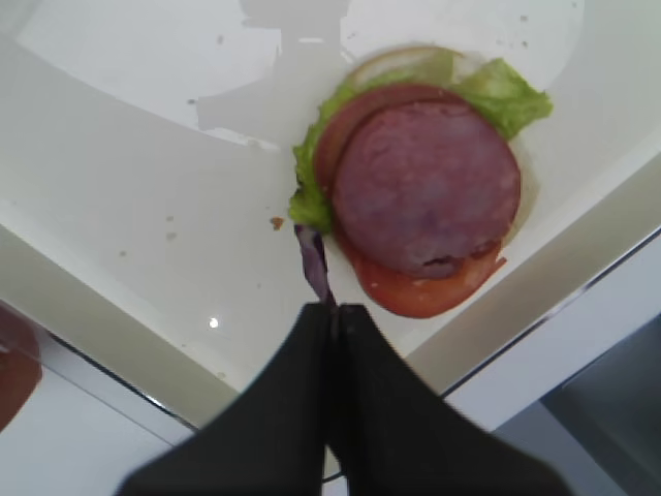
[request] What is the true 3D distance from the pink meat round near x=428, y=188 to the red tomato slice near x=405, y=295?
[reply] 0.047m
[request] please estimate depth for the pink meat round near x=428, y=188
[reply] 0.167m
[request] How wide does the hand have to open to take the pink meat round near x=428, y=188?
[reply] 0.060m
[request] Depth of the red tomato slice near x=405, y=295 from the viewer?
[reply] 0.194m
